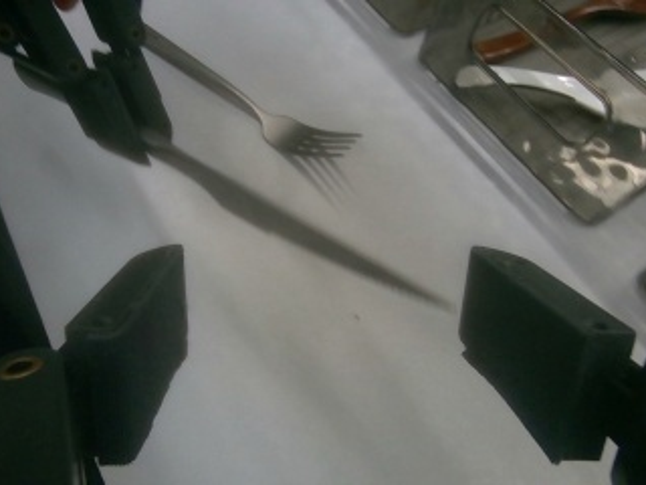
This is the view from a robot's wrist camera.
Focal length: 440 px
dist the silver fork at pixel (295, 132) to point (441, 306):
0.13 m
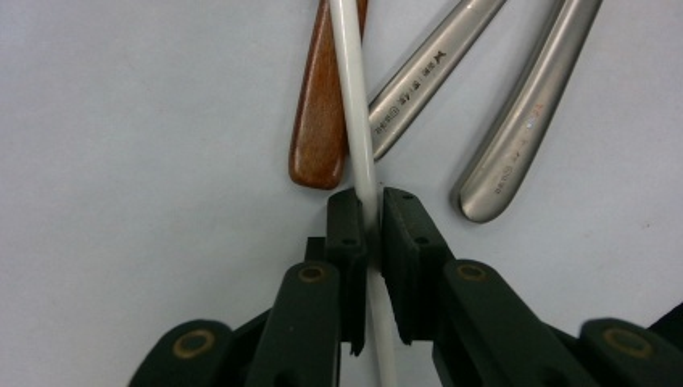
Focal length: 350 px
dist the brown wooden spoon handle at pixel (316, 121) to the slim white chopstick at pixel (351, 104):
0.01 m
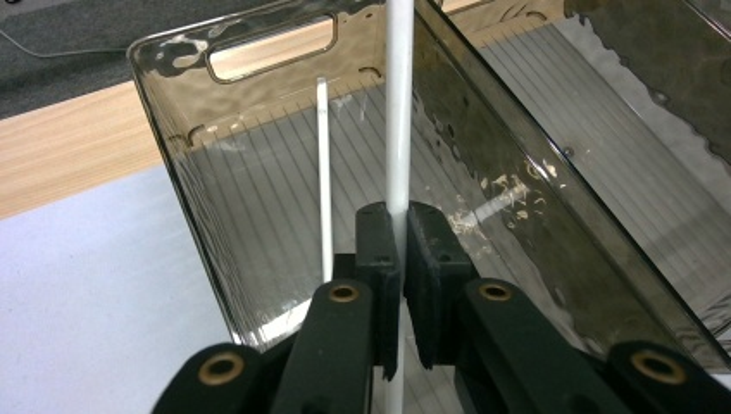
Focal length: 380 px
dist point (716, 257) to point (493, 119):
0.19 m
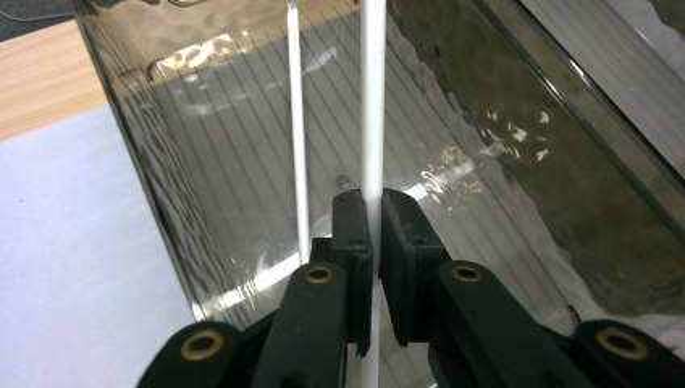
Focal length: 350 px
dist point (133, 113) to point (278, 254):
0.09 m
